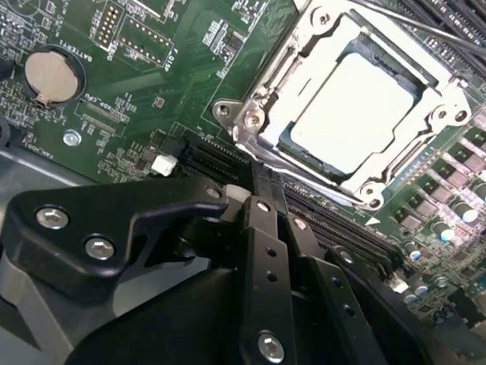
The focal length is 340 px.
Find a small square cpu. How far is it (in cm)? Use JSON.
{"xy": [353, 106], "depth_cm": 14.1}
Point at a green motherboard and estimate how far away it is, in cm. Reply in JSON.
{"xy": [150, 80], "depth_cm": 13.9}
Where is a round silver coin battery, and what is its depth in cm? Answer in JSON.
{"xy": [51, 74], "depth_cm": 13.1}
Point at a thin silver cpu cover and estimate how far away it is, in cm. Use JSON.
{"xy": [407, 148], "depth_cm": 15.6}
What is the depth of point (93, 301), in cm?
6.9
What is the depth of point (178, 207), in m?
0.096
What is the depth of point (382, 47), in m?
0.131
